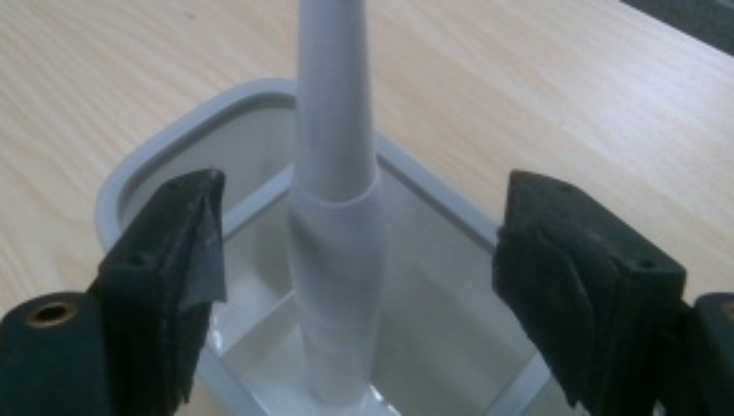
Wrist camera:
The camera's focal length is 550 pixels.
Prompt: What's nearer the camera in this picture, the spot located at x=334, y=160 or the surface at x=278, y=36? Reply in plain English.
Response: Looking at the spot located at x=334, y=160 and the surface at x=278, y=36, what sits nearer the lens is the spot located at x=334, y=160.

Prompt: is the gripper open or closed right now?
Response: it's open

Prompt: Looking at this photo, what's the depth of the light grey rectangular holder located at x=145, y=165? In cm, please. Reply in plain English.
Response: From the viewpoint of this photo, the light grey rectangular holder located at x=145, y=165 is 15.0 cm away.

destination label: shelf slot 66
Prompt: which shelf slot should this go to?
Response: shelf slot 66

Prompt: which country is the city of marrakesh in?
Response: Marrakesh is in Morocco.

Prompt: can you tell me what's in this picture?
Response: A smooth white stick-like object stands upright in a light grey divided holder on a pale wooden table, with dark gripper fingers on either side.

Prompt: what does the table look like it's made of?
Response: It looks like light-coloured wood or a wood-effect laminate.

